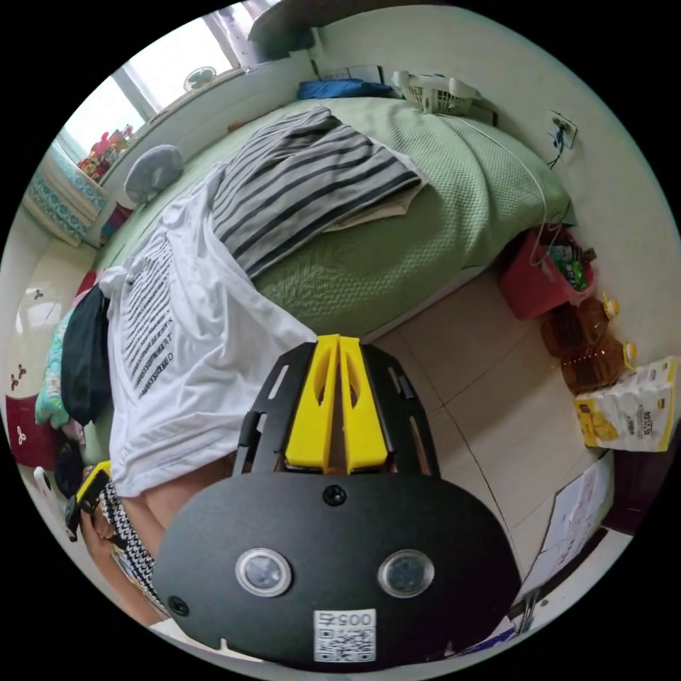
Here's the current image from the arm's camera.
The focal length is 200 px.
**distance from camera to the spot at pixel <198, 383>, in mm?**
240 millimetres.

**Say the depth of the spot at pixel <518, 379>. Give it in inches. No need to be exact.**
22 inches.

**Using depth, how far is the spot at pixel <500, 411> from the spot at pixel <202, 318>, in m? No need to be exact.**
0.88 metres.

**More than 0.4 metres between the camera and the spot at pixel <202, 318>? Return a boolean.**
False

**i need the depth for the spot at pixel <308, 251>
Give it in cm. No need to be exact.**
23 centimetres.

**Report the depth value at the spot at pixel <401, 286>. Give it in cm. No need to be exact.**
26 centimetres.

